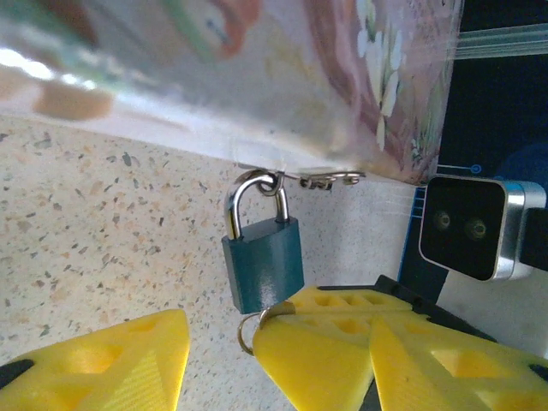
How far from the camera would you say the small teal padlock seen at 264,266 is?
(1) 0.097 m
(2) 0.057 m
1
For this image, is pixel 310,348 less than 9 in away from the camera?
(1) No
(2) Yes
2
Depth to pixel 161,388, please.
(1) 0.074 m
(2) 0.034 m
1
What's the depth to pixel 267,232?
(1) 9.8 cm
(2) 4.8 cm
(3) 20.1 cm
1
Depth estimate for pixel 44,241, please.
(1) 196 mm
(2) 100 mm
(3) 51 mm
2
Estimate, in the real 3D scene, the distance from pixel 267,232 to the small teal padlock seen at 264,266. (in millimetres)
10 mm
